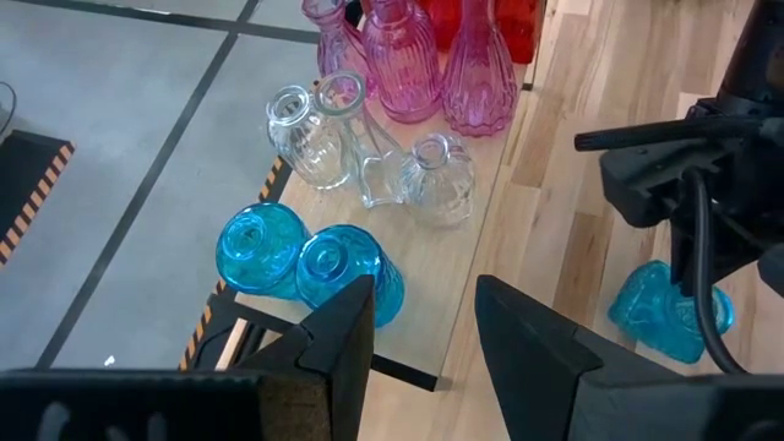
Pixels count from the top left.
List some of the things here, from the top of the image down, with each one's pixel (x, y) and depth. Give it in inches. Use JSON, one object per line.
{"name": "pink glass vase", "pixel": [398, 36], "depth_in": 12.3}
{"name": "pink glass vase", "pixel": [339, 47], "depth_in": 13.4}
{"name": "pink glass vase", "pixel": [480, 83], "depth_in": 13.3}
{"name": "clear glass vase", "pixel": [310, 142], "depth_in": 12.4}
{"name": "clear glass vase", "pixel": [377, 158], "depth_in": 13.9}
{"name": "clear glass vase", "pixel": [437, 175], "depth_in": 11.9}
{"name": "blue glass vase", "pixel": [257, 250], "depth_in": 10.8}
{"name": "blue glass vase", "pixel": [335, 256], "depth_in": 9.7}
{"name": "wooden board", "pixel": [434, 265], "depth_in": 13.2}
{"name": "blue glass vase", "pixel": [647, 308], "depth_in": 13.3}

